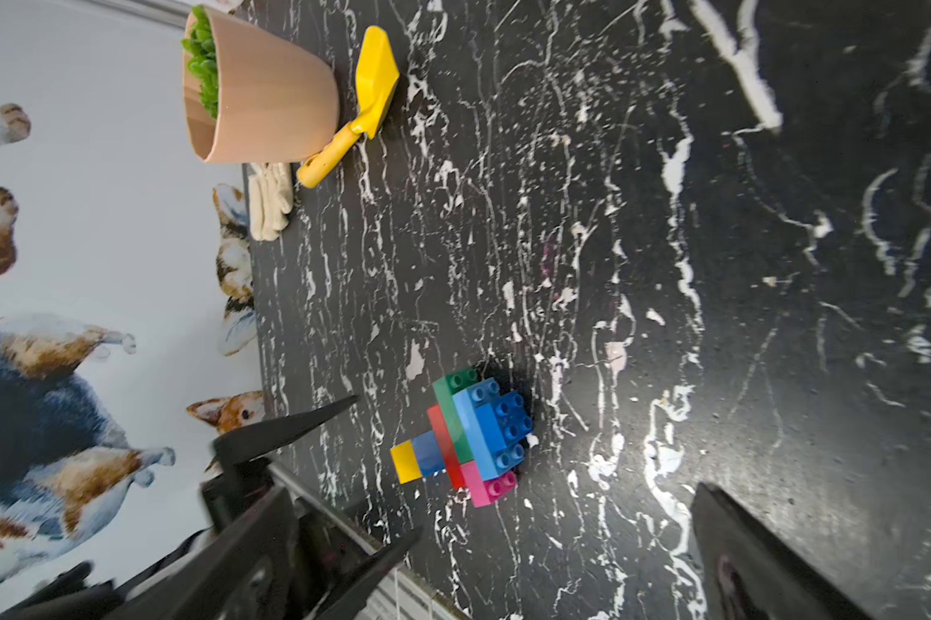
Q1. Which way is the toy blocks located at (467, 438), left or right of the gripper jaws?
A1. left

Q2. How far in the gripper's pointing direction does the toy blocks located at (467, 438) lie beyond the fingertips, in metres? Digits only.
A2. 0.16

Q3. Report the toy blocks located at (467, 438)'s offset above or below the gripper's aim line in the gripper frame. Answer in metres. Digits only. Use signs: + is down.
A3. 0.15

